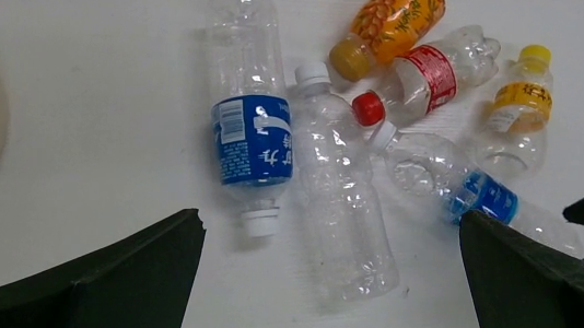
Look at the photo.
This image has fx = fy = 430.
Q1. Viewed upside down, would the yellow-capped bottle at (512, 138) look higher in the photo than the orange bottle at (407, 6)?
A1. yes

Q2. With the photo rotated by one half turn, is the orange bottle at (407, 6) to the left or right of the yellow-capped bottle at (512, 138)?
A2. right

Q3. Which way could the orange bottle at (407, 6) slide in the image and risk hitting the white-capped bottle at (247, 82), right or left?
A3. left

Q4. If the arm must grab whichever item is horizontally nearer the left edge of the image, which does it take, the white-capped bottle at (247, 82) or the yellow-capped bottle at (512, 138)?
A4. the white-capped bottle

